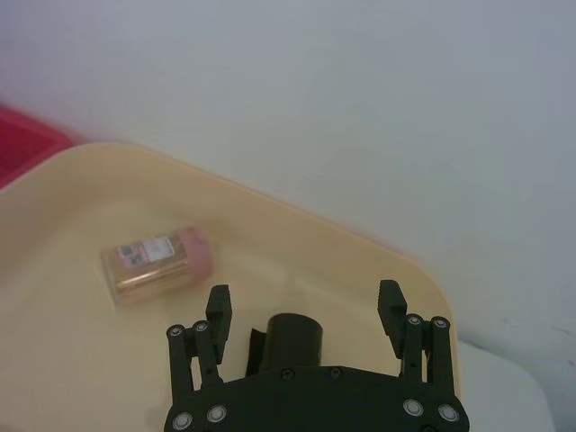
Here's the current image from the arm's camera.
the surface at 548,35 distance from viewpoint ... 17.6 centimeters
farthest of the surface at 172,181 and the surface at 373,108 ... the surface at 172,181
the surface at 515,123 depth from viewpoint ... 20.7 centimeters
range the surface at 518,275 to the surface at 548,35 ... 18.1 centimeters
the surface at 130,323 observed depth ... 27.5 centimeters
